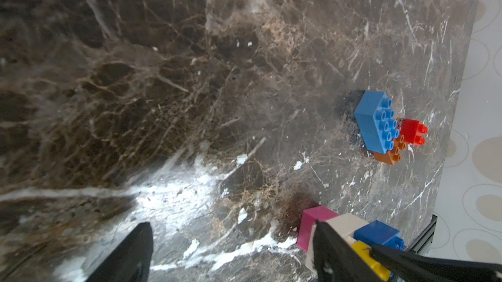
**fingertips—the yellow brick near (366, 249) distance? Answer in cm. Digits only.**
12.6

**Give the straight-line distance between the pink brick near (319, 213) and the tool tip. Answer in cm. Digits only.**
13.2

